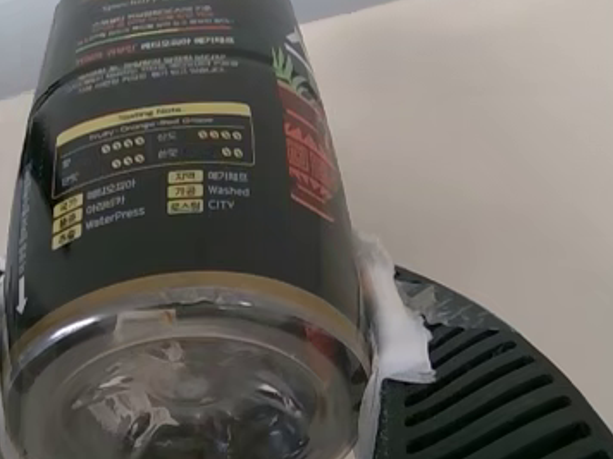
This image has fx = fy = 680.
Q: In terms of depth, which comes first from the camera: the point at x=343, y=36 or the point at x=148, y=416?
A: point at x=148, y=416
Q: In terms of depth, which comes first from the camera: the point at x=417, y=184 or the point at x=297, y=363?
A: point at x=297, y=363
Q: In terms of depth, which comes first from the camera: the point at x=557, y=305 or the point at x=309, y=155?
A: point at x=309, y=155
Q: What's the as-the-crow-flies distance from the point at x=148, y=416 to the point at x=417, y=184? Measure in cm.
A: 15.6
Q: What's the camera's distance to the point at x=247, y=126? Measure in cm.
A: 10.6
